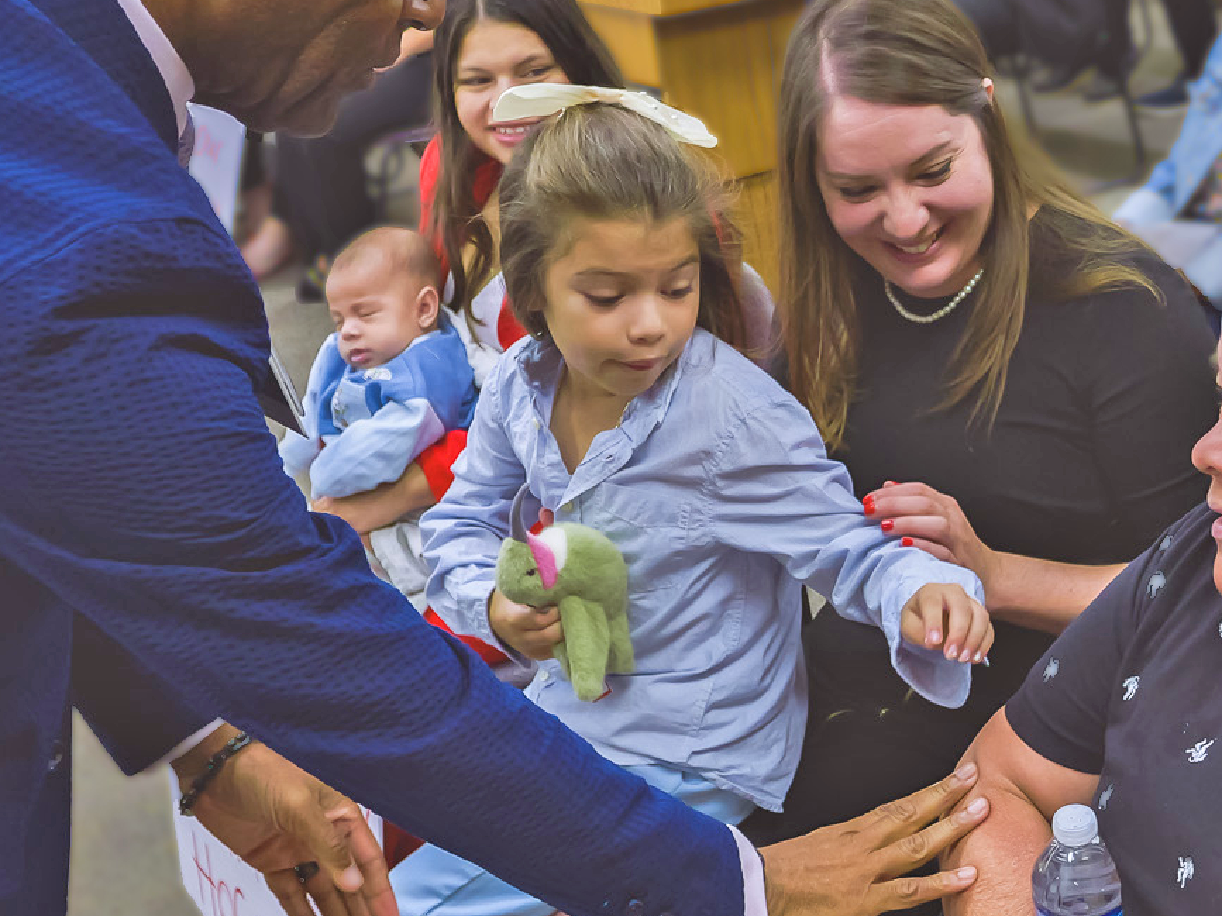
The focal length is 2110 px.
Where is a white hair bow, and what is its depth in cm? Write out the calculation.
Location: (596, 95)
Opposite edges: (501, 97), (705, 124)
Size in pixels = √((705 − 501)² + (124 − 97)²) = 206 px
True size ≈ 14.9 cm
Distance = focal length × true size / size in pixels = 2110 × 14.9 / 206 = 152.6 cm
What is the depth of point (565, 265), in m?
1.541
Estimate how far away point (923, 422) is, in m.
1.703
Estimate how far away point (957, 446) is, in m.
1.697
